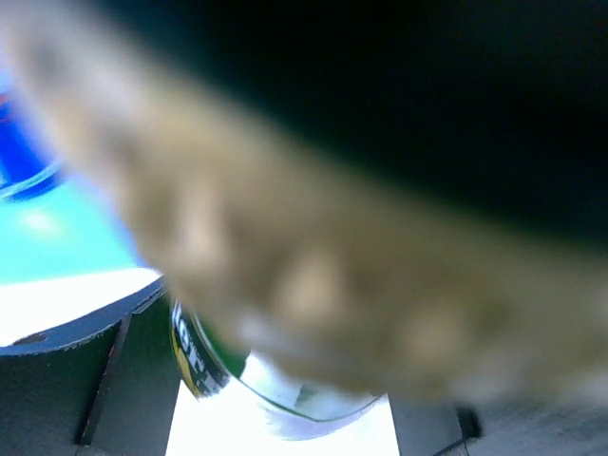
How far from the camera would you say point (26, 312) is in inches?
7.31

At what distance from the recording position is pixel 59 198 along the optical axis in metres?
0.205

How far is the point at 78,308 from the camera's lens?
191mm

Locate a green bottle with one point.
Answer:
(285,394)
